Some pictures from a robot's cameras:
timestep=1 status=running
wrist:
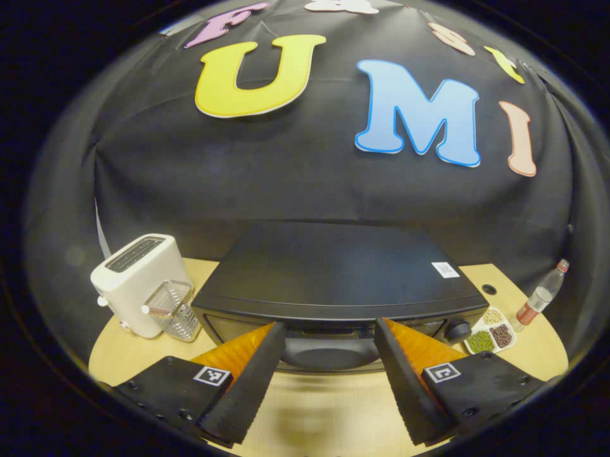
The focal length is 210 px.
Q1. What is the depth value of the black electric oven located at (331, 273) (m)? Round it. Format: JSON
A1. {"result_m": 0.23}

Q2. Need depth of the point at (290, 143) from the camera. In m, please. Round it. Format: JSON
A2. {"result_m": 0.40}

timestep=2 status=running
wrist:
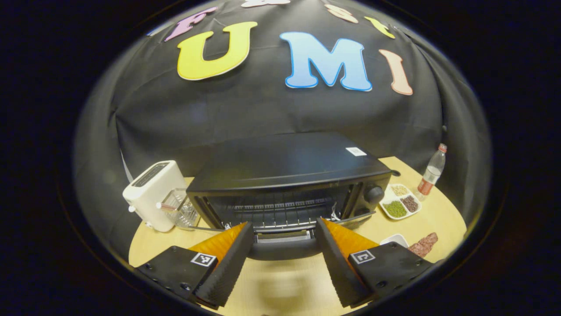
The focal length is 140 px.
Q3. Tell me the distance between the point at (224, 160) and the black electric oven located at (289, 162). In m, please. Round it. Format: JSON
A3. {"result_m": 0.13}

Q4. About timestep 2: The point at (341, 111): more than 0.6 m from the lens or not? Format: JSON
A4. {"result": false}

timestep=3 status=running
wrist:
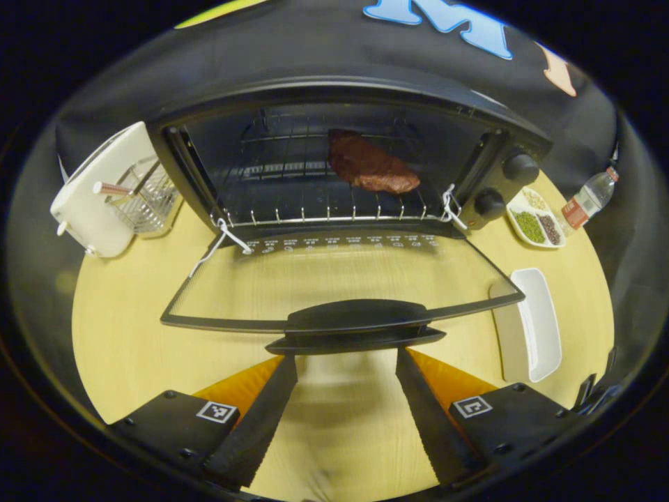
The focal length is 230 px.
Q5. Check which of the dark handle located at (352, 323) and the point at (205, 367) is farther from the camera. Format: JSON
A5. {"result": "point at (205, 367)"}

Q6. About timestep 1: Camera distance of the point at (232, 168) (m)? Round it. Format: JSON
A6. {"result_m": 0.43}

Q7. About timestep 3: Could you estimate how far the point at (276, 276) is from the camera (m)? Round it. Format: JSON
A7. {"result_m": 0.22}

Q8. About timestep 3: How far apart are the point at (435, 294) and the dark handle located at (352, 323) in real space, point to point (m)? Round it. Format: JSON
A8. {"result_m": 0.14}

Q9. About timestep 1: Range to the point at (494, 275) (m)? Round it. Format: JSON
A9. {"result_m": 0.42}

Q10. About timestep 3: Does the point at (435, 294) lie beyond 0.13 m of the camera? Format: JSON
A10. {"result": true}

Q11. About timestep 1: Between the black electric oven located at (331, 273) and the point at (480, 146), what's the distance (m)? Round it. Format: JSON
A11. {"result_m": 0.54}

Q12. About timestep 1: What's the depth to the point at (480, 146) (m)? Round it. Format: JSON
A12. {"result_m": 0.34}

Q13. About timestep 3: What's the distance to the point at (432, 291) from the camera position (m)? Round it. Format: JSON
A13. {"result_m": 0.21}

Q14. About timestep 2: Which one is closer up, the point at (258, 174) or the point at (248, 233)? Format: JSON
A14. {"result": "point at (248, 233)"}

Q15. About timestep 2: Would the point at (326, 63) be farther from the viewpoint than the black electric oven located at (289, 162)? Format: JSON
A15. {"result": true}

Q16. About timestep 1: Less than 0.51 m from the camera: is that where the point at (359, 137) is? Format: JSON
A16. {"result": true}

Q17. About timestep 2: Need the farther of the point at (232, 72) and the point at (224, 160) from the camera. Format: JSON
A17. {"result": "point at (232, 72)"}

